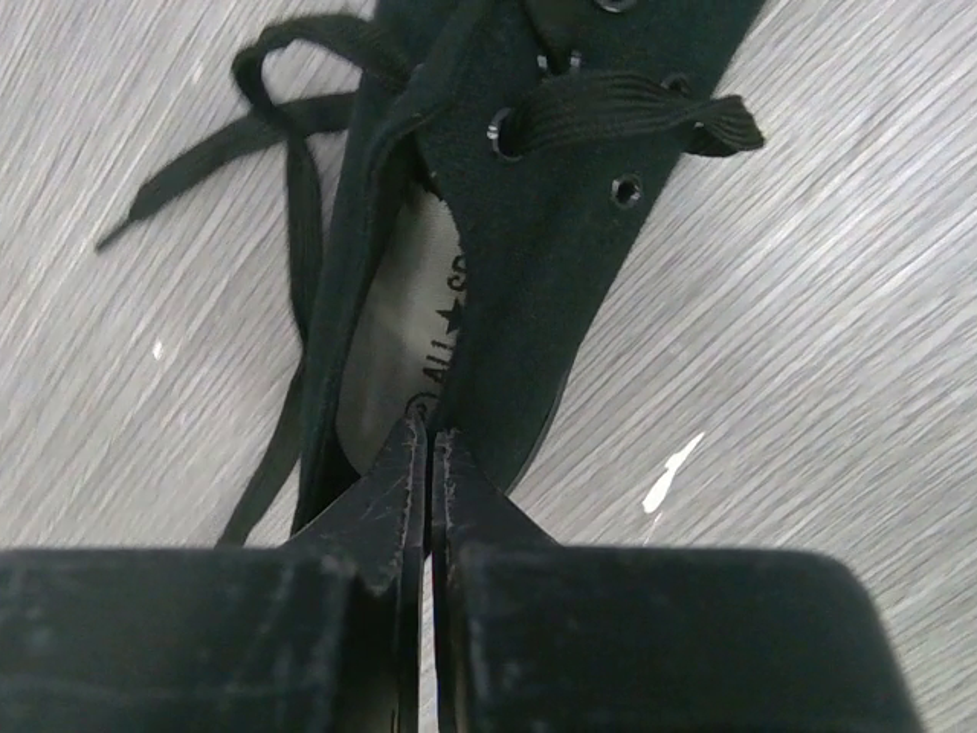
Question: Find the distance between the shoe at (524, 115) and the camera. I need it in cm. Leave out the unit.
Answer: 12.9

Question: How far sideways must you move the gripper to be aligned with the shoe at (524, 115) in cm? Leave out the unit. Positive means right.
Answer: +1.8

